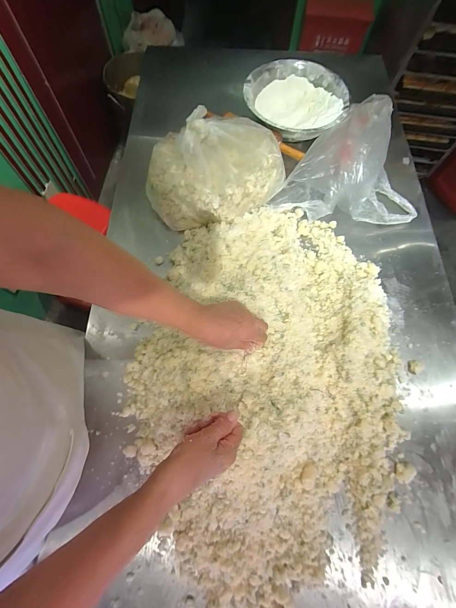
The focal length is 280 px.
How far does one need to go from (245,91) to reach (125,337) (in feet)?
2.36

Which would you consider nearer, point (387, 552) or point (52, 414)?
point (52, 414)

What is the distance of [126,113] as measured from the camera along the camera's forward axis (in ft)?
5.15

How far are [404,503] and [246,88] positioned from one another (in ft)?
3.28

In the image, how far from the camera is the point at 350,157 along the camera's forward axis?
0.64 meters

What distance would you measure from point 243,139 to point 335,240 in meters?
0.31

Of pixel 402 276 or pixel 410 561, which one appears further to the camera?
pixel 402 276

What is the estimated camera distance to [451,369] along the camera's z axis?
0.58 m

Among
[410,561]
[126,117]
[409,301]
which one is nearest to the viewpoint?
[410,561]

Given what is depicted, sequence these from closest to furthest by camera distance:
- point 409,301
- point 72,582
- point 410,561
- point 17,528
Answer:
point 72,582 → point 17,528 → point 410,561 → point 409,301

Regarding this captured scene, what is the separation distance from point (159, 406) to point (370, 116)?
0.87 meters

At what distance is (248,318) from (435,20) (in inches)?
59.03

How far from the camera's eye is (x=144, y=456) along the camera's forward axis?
1.620 feet

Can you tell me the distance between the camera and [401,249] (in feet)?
2.20

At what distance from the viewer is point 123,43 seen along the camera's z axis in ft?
5.96

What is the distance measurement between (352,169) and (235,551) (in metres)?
0.76

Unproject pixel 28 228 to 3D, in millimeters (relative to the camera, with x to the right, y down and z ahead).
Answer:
(-175, -67, 248)

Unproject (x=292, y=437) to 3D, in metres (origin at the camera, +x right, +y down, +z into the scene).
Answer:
(0.105, 0.217, 0.458)

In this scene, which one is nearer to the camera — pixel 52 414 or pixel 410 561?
pixel 52 414

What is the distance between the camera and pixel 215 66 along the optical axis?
3.320 feet

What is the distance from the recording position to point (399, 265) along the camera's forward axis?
0.66 metres

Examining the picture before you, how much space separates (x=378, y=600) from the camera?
1.450 ft

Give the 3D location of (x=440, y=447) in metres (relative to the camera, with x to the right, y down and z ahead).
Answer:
(0.395, 0.267, 0.525)
